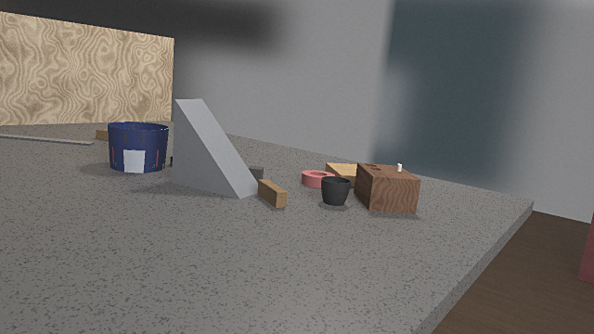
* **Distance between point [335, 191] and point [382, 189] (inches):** 2.9
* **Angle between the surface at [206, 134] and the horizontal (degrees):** 45
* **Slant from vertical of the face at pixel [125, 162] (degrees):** 4
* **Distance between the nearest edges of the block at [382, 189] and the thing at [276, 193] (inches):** 5.1
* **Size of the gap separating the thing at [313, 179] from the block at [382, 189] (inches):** 1.8
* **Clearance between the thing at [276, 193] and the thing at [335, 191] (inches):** 2.7
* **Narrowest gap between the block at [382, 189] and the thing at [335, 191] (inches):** 1.0
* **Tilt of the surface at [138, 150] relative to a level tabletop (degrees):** 86
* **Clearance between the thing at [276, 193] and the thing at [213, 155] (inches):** 0.2
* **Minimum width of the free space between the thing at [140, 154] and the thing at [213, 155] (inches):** 2.5
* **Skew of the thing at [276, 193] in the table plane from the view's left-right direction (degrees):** 63
